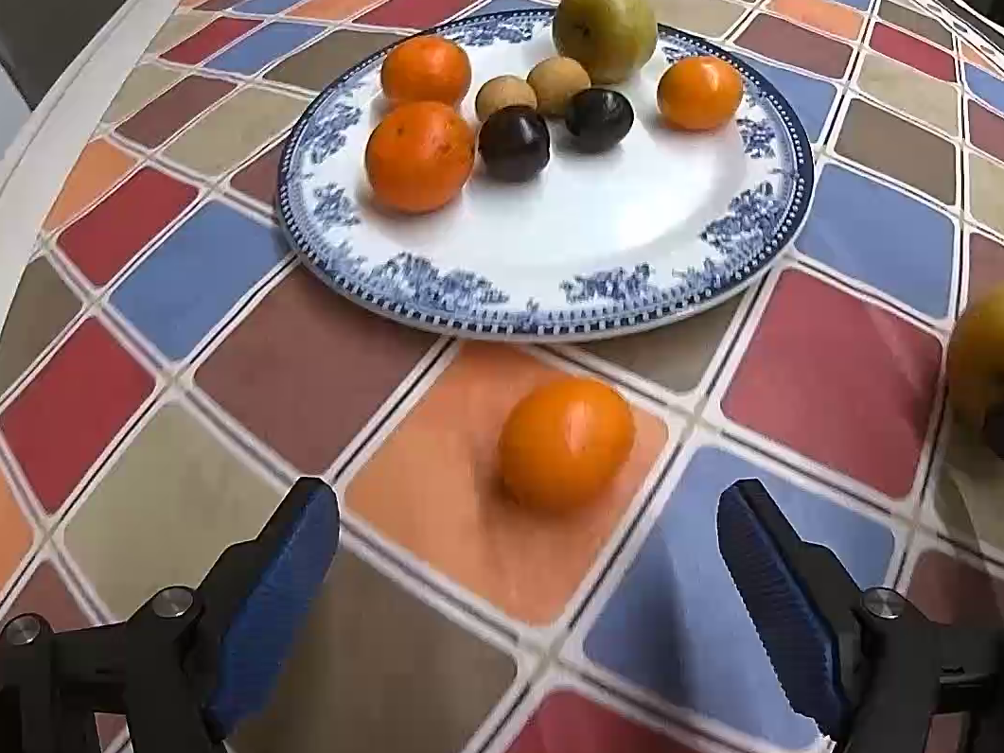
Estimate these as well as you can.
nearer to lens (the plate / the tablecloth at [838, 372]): The tablecloth
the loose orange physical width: 3.1 cm
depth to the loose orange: 13.2 cm
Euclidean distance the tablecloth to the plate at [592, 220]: 9.9 cm
